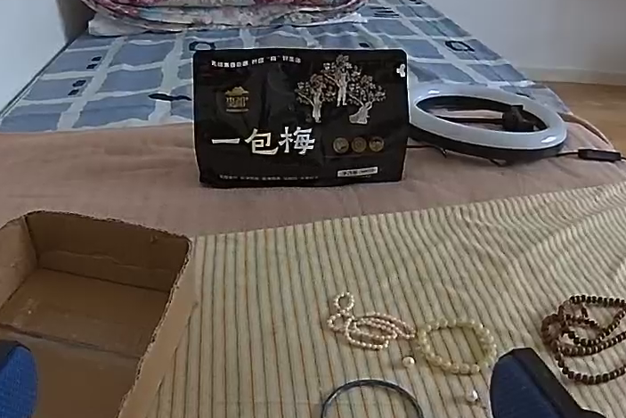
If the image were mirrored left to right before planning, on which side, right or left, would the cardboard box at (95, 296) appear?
Right

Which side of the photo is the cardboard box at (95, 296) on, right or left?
Left

